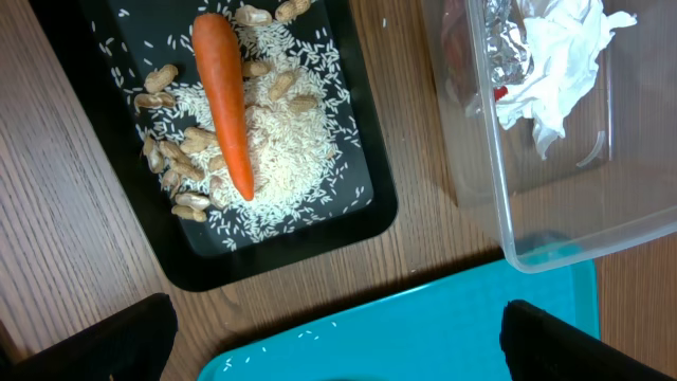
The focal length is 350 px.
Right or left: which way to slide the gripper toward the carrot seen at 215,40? left
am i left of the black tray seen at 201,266 no
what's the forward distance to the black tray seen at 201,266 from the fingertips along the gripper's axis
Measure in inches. 6.4 in
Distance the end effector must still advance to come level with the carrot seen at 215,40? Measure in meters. 0.178 m
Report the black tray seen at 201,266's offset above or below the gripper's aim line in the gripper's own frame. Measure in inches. down by 4.5 in
